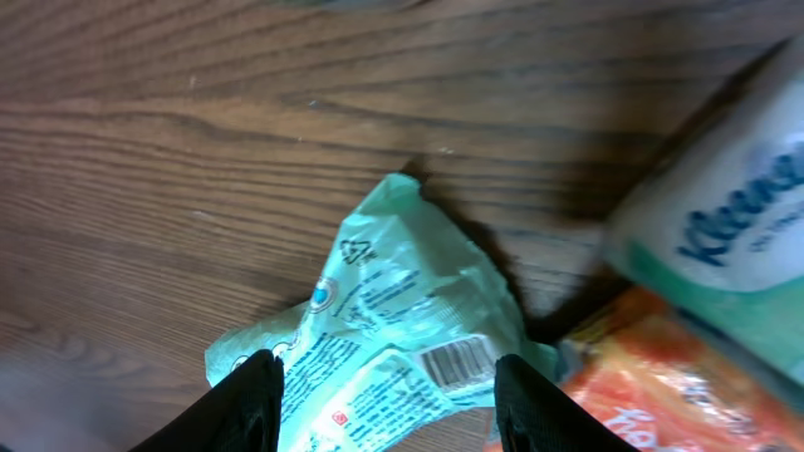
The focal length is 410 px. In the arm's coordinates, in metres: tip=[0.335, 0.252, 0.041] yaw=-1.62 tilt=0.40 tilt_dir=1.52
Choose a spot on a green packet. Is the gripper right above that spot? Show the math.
Green packet: at (392, 344)
Spot straight below the gripper: (434, 311)
Gap right in the image ≈ -0.013 m
Gap up in the image ≈ -0.017 m
Image right, in the arm's axes = (cos(yaw), sin(yaw)) = (cos(-1.62), sin(-1.62)) = (-0.049, -0.999)
Image up, in the arm's axes = (-sin(yaw), cos(yaw)) = (0.999, -0.049)
Move = gap right × image right + gap up × image up = -0.013 × (-0.049, -0.999) + (-0.017) × (0.999, -0.049) = (-0.016, 0.014) m
New position = tip + move = (0.335, 0.252) + (-0.016, 0.014) = (0.319, 0.266) m
Distance to move = √((-0.016)² + 0.014²) = 0.021 m
Lined up (within 0.02 m)? 0.021 ≥ 0.02, so no
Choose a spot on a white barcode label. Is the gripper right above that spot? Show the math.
White barcode label: at (456, 363)
Spot straight below the gripper: (434, 311)
Gap right in the image ≈ 0.007 m
Gap up in the image ≈ -0.017 m
Image right, in the arm's axes = (cos(yaw), sin(yaw)) = (cos(-1.62), sin(-1.62)) = (-0.049, -0.999)
Image up, in the arm's axes = (-sin(yaw), cos(yaw)) = (0.999, -0.049)
Move = gap right × image right + gap up × image up = 0.007 × (-0.049, -0.999) + (-0.017) × (0.999, -0.049) = (-0.017, -0.006) m
New position = tip + move = (0.335, 0.252) + (-0.017, -0.006) = (0.318, 0.246) m
Distance to move = √((-0.017)² + (-0.006)²) = 0.018 m
Lined up (within 0.02 m)? 0.018 < 0.02, so yes
